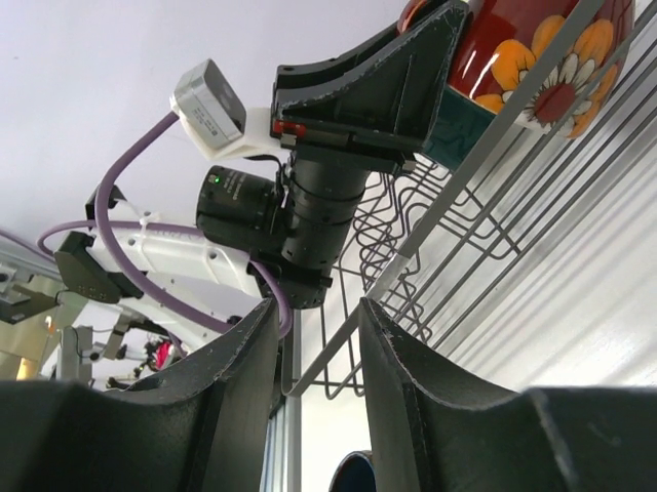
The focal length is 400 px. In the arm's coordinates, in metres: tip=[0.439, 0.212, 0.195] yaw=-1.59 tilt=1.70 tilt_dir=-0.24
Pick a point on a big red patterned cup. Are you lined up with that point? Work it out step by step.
Big red patterned cup: at (507, 64)
Spot straight below the gripper: (611, 436)
Offset right in the image ~ 0.105 m (measured parallel to the ground, though from here the point appears left of the landing spot)
Offset up in the image ~ 0.129 m
Image right, in the arm's axes = (cos(yaw), sin(yaw)) = (cos(-1.59), sin(-1.59)) = (-0.019, -1.000)
Image up, in the arm's axes = (-sin(yaw), cos(yaw)) = (1.000, -0.019)
Move = offset right * image right + offset up * image up = 0.105 * (-0.019, -1.000) + 0.129 * (1.000, -0.019) = (0.127, -0.107) m
New position = tip + move = (0.439, 0.212) + (0.127, -0.107) = (0.566, 0.105) m
Distance to move = sqrt(0.127**2 + (-0.107)**2) = 0.166 m
Lined up (within 0.02 m)? 0.166 >= 0.02, so no
